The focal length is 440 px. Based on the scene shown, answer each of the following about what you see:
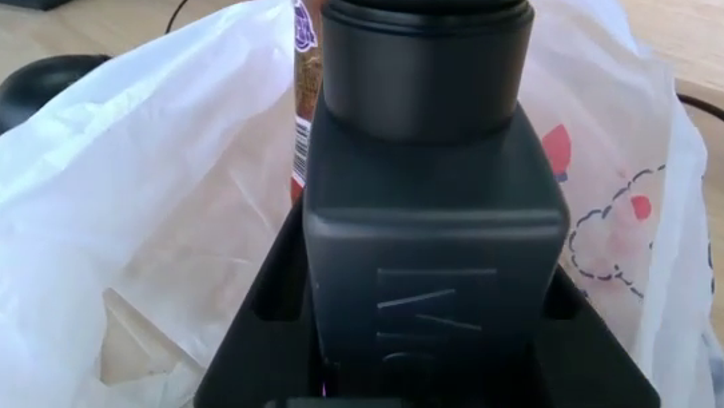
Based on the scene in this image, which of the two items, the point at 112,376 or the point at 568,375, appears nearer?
the point at 568,375

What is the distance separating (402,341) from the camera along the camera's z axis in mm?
69

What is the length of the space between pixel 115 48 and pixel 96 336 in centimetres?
29.9

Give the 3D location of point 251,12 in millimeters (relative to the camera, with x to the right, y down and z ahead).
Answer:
(-52, -92, 210)

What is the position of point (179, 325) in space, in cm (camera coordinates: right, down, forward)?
(-6.8, 4.6, 16.4)

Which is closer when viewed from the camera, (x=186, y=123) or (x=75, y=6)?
(x=186, y=123)

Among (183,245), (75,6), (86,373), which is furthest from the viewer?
(75,6)

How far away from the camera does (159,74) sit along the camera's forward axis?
0.598 ft

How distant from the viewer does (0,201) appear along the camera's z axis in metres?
0.14

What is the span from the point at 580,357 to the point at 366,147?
0.05 m

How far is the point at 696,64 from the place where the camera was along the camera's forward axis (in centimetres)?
32.1

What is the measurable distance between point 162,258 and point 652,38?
0.37 metres

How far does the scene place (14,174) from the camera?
152 millimetres

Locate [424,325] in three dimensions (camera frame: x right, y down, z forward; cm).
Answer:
(1.0, 1.9, 6.6)

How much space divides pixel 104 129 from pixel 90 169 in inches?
0.63

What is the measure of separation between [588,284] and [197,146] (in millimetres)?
174

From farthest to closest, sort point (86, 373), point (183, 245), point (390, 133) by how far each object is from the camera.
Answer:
point (183, 245)
point (86, 373)
point (390, 133)

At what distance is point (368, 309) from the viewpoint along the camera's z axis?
65mm

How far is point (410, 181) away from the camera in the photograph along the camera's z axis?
0.06m

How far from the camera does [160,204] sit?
18.0 cm

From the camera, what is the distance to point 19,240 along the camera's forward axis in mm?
142

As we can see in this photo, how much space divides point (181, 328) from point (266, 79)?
117 millimetres
